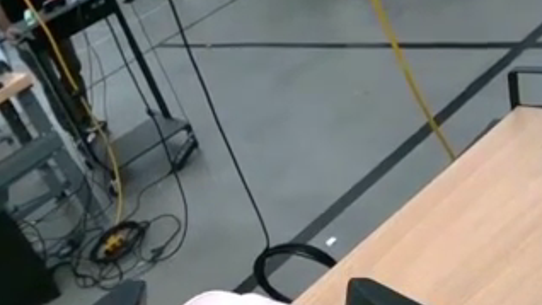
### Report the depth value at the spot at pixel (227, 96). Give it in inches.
138.2 inches

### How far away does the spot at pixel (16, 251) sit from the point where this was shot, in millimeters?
2175 millimeters

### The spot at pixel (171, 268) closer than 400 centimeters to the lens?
Yes

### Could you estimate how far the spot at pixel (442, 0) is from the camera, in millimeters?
3625 millimeters

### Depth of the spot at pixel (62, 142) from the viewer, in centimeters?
255.6 centimeters

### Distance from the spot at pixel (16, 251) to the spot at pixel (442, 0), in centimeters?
287.1 centimeters

